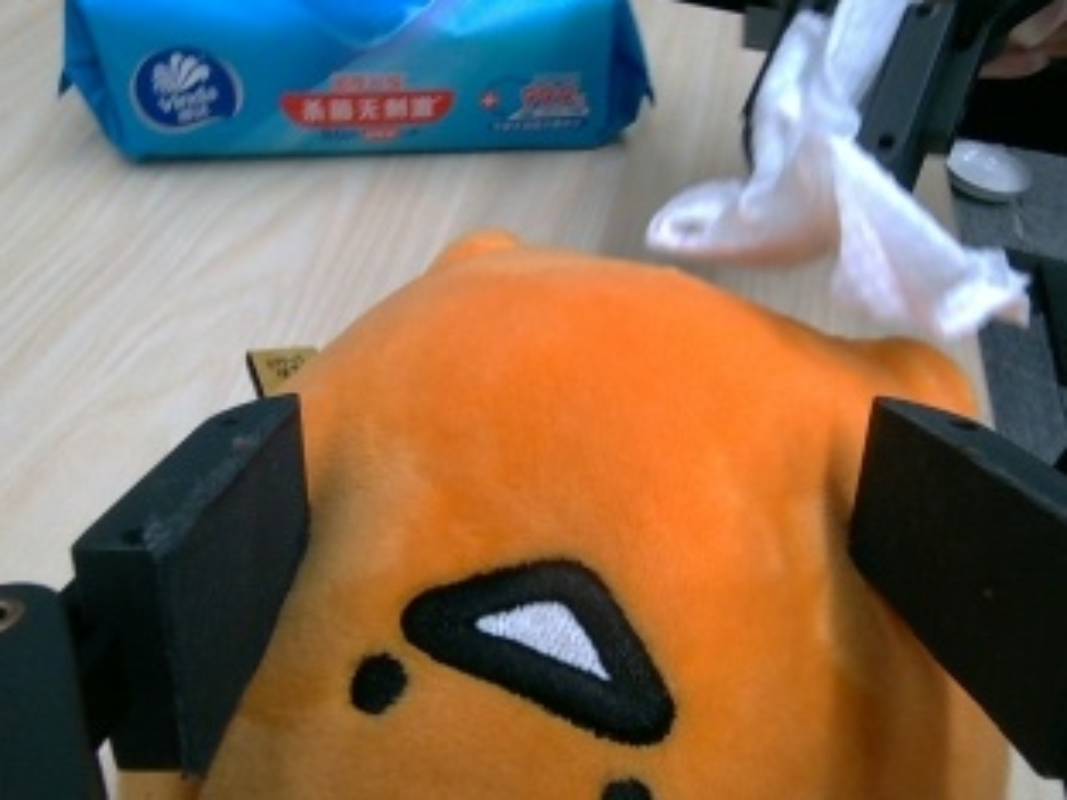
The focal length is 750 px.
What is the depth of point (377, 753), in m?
0.08
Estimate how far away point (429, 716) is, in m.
0.08
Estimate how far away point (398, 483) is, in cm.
9.1
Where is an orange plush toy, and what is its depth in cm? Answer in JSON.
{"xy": [583, 620], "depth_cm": 8.4}
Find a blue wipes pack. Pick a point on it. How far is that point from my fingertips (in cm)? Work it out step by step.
Where the fingertips would meet: at (579, 439), depth: about 11.4 cm
Blue wipes pack: at (230, 66), depth: about 24.9 cm
Ahead = object depth - fingertip depth = 24.9 - 11.4 = 13.5 cm
Right of the fingertips: about -10.6 cm
Down from the fingertips: about -11.7 cm
Total distance = sqrt(ahead^2 + right^2 + down^2) = sqrt(13.5^2 + (-10.6)^2 + (-11.7)^2) = 20.8 cm
